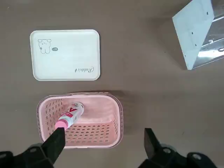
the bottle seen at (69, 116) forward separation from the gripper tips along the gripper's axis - 31.5 centimeters.
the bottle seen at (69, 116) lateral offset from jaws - 15.2 centimeters left.
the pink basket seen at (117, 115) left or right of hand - Right.
